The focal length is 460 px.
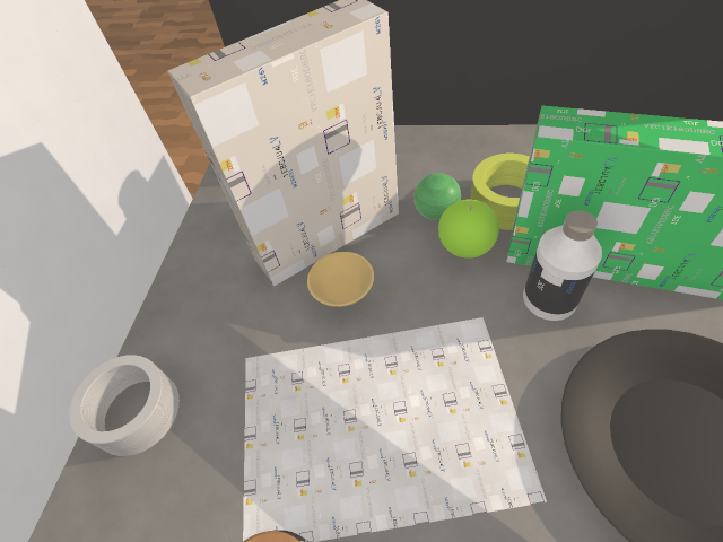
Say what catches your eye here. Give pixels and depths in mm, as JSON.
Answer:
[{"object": "ball", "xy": [436, 194], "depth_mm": 625}, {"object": "bottle", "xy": [563, 267], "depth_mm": 484}]

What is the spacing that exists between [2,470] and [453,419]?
1.968 ft

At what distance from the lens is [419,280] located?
615 mm

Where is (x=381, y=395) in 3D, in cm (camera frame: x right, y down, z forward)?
(2.2, 14.2, 52.6)

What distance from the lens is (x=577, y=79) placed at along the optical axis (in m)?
0.829

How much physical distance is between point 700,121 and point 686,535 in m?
0.383

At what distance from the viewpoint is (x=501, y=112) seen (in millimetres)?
902

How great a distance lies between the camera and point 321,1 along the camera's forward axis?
0.779 meters

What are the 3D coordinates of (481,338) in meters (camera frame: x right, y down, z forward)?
(0.144, 0.081, 0.556)

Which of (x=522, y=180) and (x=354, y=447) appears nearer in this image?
(x=354, y=447)

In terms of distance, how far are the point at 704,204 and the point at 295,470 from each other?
494 millimetres

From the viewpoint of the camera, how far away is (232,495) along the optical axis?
18.86 inches

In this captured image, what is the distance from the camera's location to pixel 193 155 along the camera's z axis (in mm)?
1822

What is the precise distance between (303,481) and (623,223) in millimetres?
441

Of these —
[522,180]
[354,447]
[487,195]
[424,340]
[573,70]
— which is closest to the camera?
[354,447]

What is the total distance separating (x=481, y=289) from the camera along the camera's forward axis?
1.959ft

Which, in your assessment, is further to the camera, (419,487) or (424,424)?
(424,424)

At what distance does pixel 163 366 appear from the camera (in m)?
0.577
